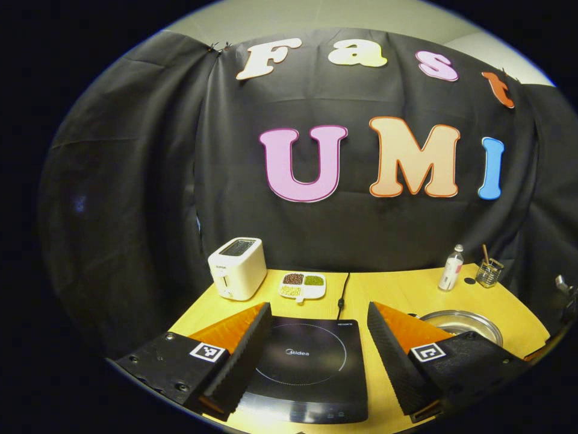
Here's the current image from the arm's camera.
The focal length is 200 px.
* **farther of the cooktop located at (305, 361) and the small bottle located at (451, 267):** the small bottle
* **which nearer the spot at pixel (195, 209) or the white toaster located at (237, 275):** the white toaster located at (237, 275)
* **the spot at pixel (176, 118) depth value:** 61.2 cm
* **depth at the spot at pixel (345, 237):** 64.4 cm
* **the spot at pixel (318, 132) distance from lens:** 56.7 cm
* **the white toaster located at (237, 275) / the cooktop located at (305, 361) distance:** 31.8 cm
